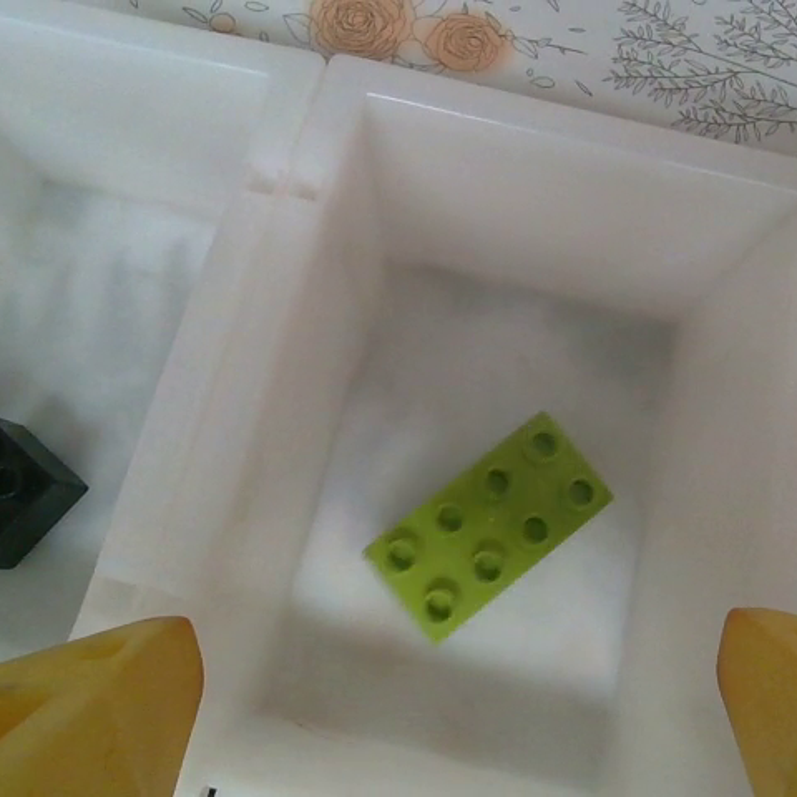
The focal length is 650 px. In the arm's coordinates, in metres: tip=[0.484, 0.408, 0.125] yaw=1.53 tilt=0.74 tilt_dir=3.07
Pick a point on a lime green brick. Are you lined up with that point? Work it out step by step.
Lime green brick: at (490, 525)
Going straight down, the gripper lands at: (450, 624)
Gap right in the picture ≈ 0.011 m
Gap up in the picture ≈ 0.024 m
Picture right, in the arm's axes = (cos(yaw), sin(yaw)) = (cos(1.53), sin(1.53)) = (0.041, 0.999)
Picture up, in the arm's axes = (-sin(yaw), cos(yaw)) = (-0.999, 0.041)
Move = gap right × picture right + gap up × picture up = 0.011 × (0.041, 0.999) + 0.024 × (-0.999, 0.041) = (-0.024, 0.012) m
Goal = tip + move = (0.484, 0.408) + (-0.024, 0.012) = (0.460, 0.420) m
Length of the move = √((-0.024)² + 0.012²) = 0.027 m
Lined up (within 0.02 m)? 0.027 ≥ 0.02, so no
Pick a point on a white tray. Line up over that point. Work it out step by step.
White tray: at (581, 150)
Going straight down, the gripper lands at: (450, 624)
Gap right in the picture ≈ 0.032 m
Gap up in the picture ≈ 0.107 m
Picture right, in the arm's axes = (cos(yaw), sin(yaw)) = (cos(1.53), sin(1.53)) = (0.041, 0.999)
Picture up, in the arm's axes = (-sin(yaw), cos(yaw)) = (-0.999, 0.041)
Move = gap right × picture right + gap up × picture up = 0.032 × (0.041, 0.999) + 0.107 × (-0.999, 0.041) = (-0.106, 0.036) m
Goal = tip + move = (0.484, 0.408) + (-0.106, 0.036) = (0.378, 0.444) m
Length of the move = √((-0.106)² + 0.036²) = 0.112 m
Lined up already (within 0.02 m)? 0.112 ≥ 0.02, so no
